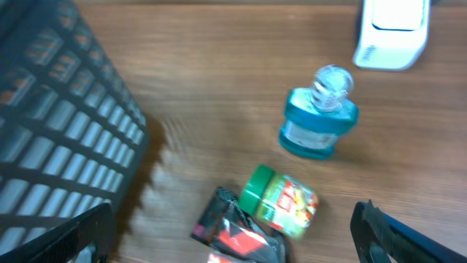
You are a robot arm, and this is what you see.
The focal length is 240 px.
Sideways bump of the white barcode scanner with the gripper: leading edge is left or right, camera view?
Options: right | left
right
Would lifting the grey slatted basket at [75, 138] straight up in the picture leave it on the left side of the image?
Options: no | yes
yes
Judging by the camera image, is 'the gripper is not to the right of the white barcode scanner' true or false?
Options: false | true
true
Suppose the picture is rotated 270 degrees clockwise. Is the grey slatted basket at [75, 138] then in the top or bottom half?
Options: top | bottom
bottom
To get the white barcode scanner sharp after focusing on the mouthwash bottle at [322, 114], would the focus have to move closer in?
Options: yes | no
no
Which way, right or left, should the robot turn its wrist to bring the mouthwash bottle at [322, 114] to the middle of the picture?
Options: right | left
right
